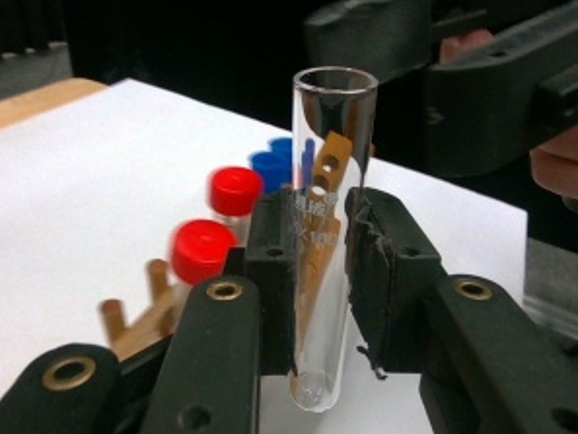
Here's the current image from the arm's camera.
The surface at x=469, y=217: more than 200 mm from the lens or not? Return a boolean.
true
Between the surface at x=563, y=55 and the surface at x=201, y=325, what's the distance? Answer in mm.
81 mm
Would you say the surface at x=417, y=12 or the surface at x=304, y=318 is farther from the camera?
the surface at x=417, y=12
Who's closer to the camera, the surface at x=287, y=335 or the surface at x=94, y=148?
the surface at x=287, y=335
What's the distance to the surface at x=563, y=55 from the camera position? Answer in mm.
78 mm
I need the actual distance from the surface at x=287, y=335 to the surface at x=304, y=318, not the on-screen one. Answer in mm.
12 mm
